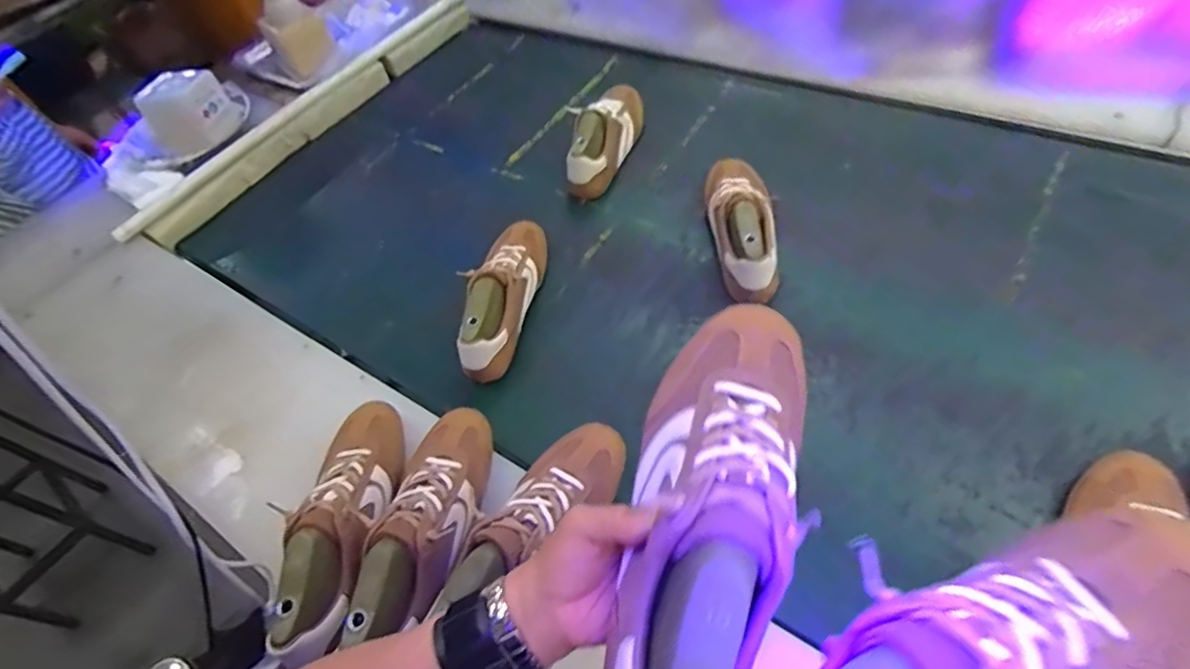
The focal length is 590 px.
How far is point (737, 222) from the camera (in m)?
0.791
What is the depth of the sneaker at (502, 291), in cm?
82.9
